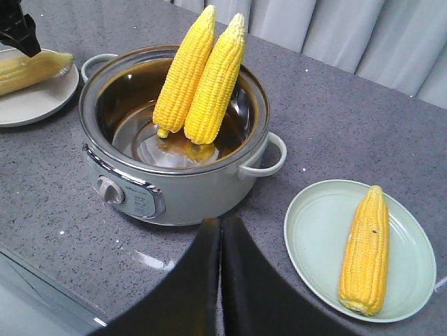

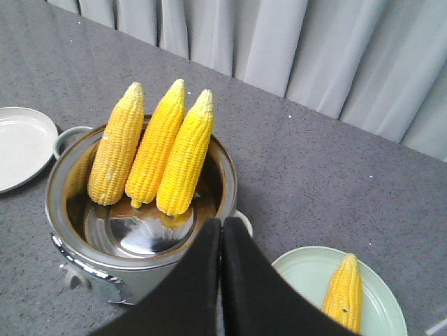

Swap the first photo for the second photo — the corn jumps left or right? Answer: left
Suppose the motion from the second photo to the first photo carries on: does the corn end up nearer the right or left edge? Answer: right
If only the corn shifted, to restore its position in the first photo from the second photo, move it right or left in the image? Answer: right
